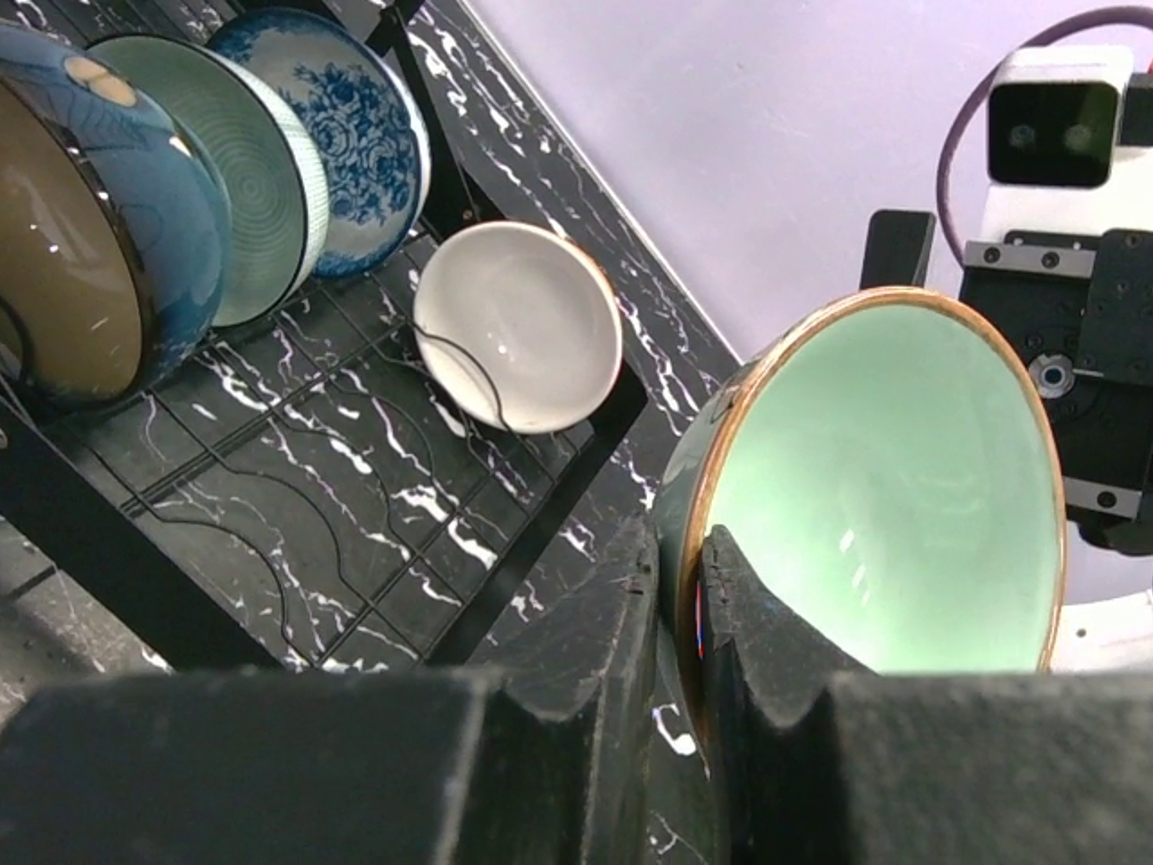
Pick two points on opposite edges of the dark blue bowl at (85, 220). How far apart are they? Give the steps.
Real span ≈ 11.1 cm
Opposite edges: (85, 54), (85, 404)
Apparent span = 404 - 54 = 350 px
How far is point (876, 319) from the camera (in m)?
0.167
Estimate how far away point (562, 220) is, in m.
0.642
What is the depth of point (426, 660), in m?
0.364
